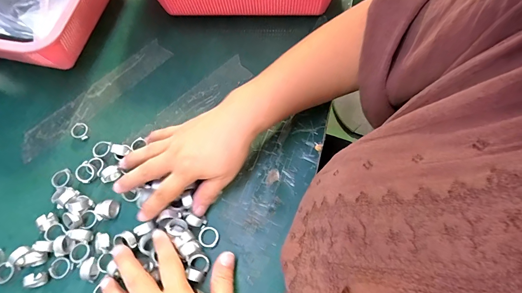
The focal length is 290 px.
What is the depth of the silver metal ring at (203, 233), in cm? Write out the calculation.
Opposite edges: (208, 226), (208, 248)
Physical span ≈ 2.4 cm
Span in pixels = 248 − 226 = 22 px
Distance from the camera = focal length × physical span ÷ span in pixels = 290 × 2.4 ÷ 22 = 31.6 cm
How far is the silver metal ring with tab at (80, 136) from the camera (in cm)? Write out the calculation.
Opposite edges: (70, 131), (87, 131)
Physical span ≈ 2.3 cm
Span in pixels = 87 − 70 = 17 px
Distance from the camera = focal length × physical span ÷ span in pixels = 290 × 2.3 ÷ 17 = 39.2 cm
